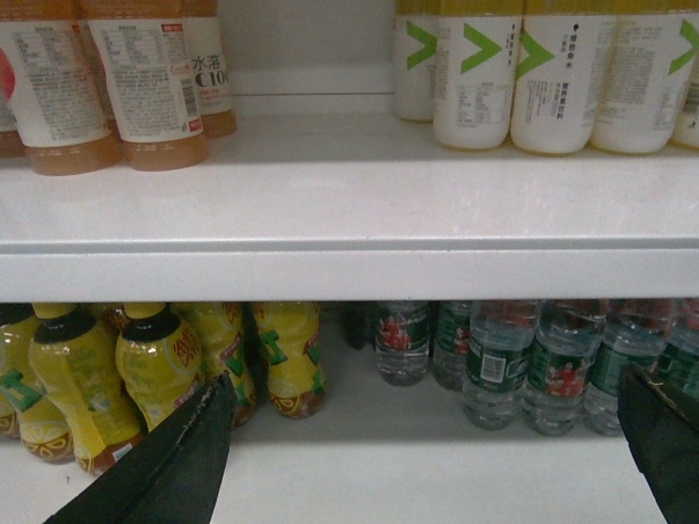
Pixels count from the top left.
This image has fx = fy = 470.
Prompt: Please estimate how far the green label @ [493, 370] lies ahead of the gripper tips along its pointing axis. Give it in millimetres.
Response: about 286 mm

Prompt: What's the lateral misalignment of the green label @ [493, 370] relative to the jaws, in millimetres?
Response: right: 106 mm

